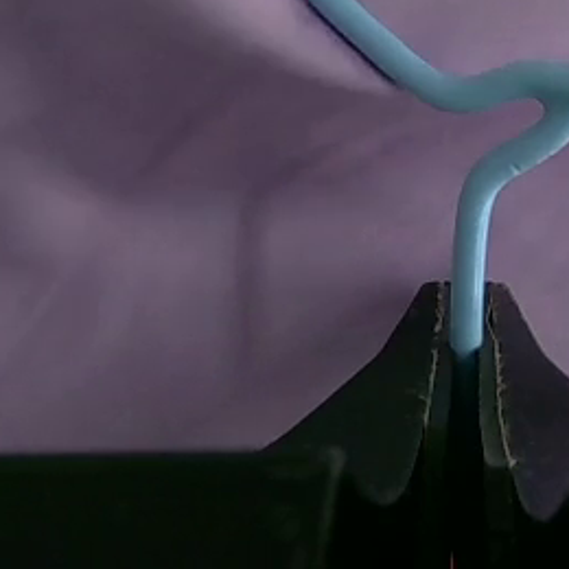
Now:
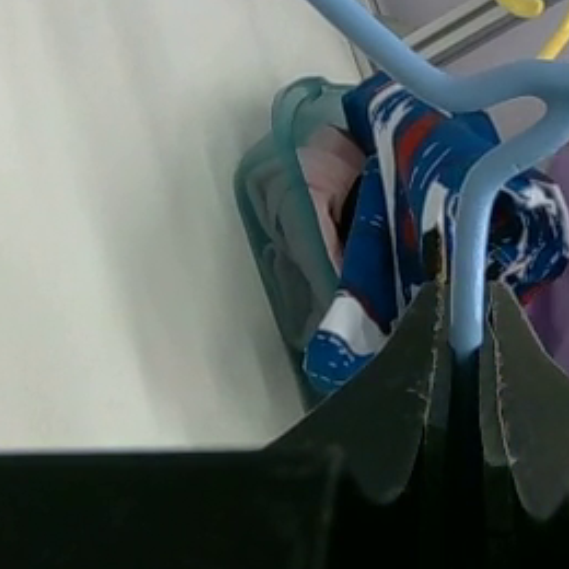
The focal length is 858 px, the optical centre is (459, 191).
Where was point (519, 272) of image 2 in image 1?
hidden
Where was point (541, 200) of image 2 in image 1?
hidden
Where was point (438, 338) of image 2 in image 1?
on the gripper
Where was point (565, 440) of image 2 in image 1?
on the gripper
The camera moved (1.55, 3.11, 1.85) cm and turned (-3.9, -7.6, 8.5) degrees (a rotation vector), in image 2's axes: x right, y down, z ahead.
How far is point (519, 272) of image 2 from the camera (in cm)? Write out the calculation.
Same point in image 1: hidden, so can't triangulate
Estimated depth: about 62.7 cm
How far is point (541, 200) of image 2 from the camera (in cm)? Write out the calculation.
Same point in image 1: hidden, so can't triangulate
Estimated depth: about 60.3 cm
